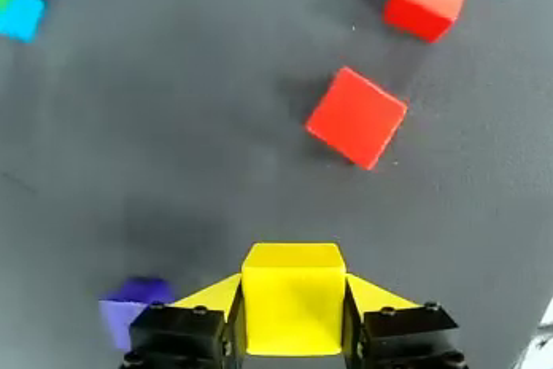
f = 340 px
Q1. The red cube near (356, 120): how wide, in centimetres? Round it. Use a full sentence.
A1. The red cube near (356, 120) measures 3 centimetres across.

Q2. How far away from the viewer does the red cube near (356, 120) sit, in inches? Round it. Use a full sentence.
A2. The estimated depth of the red cube near (356, 120) from the camera is 5 inches.

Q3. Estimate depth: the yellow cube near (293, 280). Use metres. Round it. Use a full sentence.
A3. The camera is separated from the yellow cube near (293, 280) by 0.09 metres.

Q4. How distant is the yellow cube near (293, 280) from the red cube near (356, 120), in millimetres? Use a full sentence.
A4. The distance of the red cube near (356, 120) from the yellow cube near (293, 280) is about 64 millimetres.

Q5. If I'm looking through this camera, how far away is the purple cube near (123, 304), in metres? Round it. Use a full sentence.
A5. In camera coordinates, the purple cube near (123, 304) has a depth of 0.14 metres.

